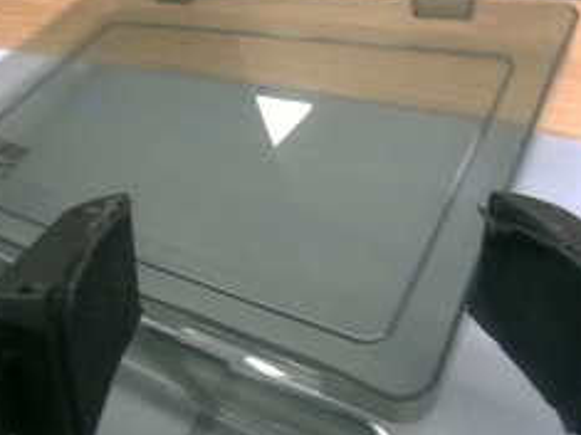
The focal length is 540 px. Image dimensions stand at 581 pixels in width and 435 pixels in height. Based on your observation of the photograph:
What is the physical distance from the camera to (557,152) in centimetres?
16.1

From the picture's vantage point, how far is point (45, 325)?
0.067 m

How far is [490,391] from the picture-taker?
12.3 cm

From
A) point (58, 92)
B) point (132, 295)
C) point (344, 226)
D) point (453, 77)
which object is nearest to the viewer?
point (132, 295)

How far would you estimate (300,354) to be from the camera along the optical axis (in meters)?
0.138

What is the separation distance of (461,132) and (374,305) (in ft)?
0.220

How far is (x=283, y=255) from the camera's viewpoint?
0.160 m

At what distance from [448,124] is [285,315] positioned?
83 mm

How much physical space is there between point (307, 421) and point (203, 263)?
6.1 centimetres

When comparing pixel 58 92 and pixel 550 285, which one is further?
pixel 58 92

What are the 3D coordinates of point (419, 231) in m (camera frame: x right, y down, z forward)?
(0.036, 0.004, 0.154)

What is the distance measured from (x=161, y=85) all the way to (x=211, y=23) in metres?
0.079

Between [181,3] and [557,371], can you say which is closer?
[557,371]

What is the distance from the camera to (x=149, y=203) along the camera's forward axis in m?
0.187

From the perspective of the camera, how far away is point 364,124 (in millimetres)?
186

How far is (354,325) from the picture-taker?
0.140 metres

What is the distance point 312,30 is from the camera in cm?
26.5

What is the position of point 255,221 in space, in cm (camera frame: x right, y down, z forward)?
(-1.1, 0.1, 17.0)

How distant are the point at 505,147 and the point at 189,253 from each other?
0.335 ft

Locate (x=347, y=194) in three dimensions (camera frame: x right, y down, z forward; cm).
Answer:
(1.7, -0.7, 16.9)

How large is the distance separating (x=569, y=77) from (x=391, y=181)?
9.3 cm

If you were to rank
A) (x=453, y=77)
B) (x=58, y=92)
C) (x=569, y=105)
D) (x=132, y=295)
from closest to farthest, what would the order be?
(x=132, y=295) < (x=569, y=105) < (x=453, y=77) < (x=58, y=92)

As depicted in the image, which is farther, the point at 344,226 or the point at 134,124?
the point at 134,124
